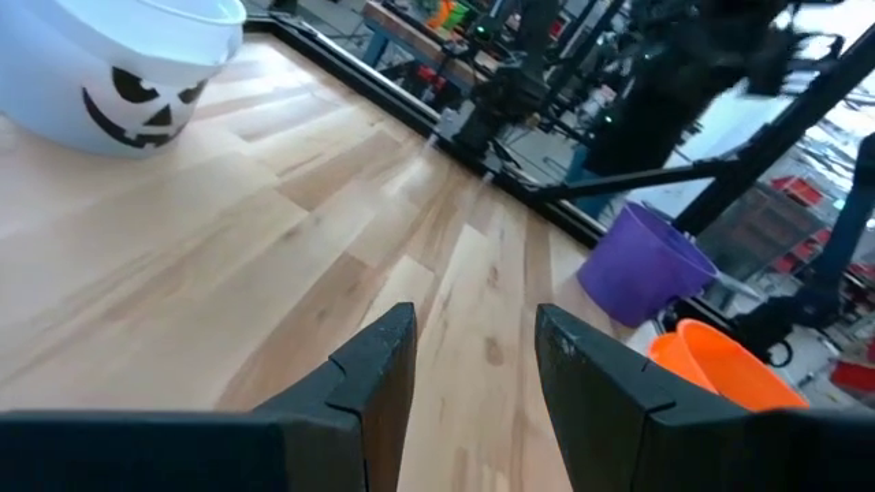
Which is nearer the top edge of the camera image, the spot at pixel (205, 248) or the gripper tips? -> the spot at pixel (205, 248)
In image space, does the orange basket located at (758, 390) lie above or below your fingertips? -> below
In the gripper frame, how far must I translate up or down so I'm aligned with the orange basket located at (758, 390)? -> down 6.8 in
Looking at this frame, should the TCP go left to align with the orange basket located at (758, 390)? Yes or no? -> no
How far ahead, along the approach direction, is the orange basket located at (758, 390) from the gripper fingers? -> 7.8 in
